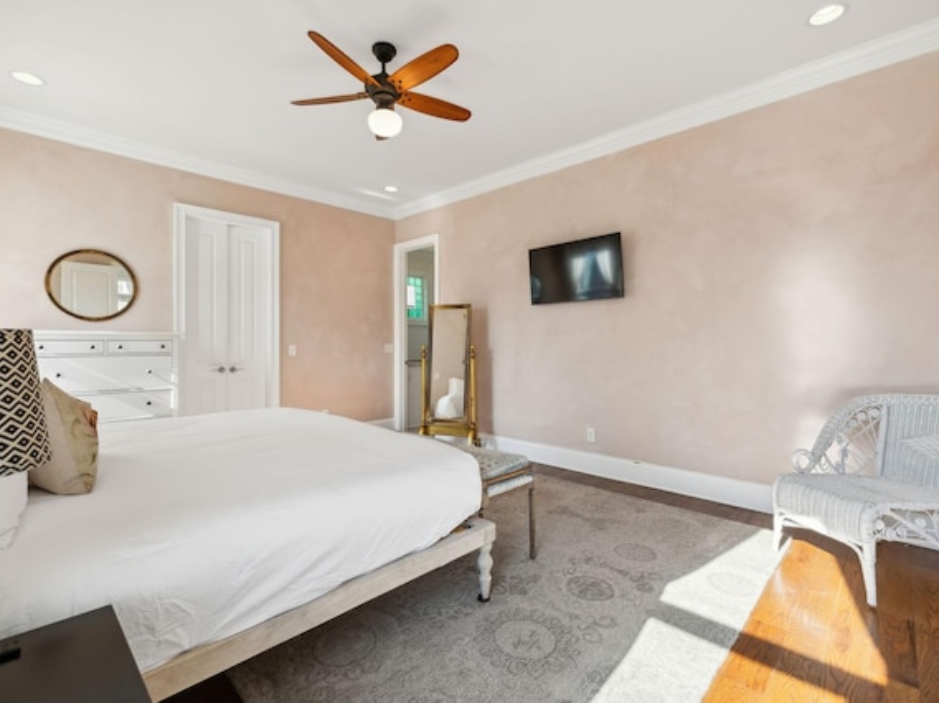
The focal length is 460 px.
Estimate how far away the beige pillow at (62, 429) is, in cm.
137.5
